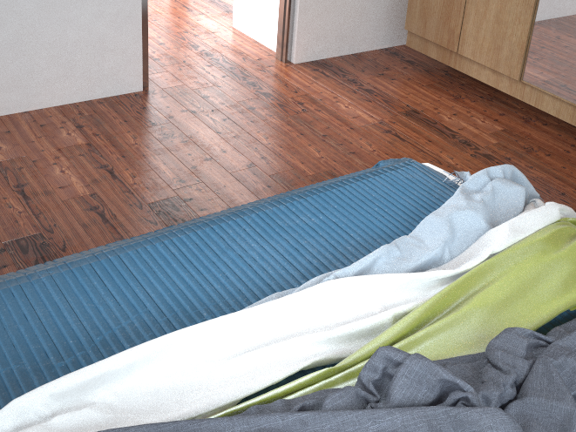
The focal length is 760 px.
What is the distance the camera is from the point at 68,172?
3.15m

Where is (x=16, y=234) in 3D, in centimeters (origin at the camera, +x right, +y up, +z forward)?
(-95, -6, 277)

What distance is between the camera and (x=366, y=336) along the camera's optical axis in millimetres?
1917

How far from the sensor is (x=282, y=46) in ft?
14.3

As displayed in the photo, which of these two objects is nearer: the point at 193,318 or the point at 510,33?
the point at 193,318

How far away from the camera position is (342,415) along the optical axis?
1.53 meters

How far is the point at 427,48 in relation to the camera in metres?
4.29

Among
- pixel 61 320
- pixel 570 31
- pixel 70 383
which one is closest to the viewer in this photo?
pixel 70 383

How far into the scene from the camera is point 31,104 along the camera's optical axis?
361 cm

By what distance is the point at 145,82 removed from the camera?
3.93 metres

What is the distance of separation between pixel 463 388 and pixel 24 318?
1075 mm

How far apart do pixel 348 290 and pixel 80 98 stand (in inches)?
87.7

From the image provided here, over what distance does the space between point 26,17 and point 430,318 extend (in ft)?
7.83

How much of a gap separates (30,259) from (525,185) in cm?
170

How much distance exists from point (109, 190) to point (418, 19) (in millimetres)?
2129

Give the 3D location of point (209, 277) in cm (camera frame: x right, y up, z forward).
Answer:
(-21, -16, 213)

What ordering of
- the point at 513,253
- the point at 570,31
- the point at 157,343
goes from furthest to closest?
the point at 570,31, the point at 513,253, the point at 157,343

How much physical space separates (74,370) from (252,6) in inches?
128

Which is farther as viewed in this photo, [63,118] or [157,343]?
[63,118]

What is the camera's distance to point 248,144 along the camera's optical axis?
3.47m

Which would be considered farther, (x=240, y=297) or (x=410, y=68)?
(x=410, y=68)

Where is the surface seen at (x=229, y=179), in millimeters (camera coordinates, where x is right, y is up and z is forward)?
(-241, 154, 3186)

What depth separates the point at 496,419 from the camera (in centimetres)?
144
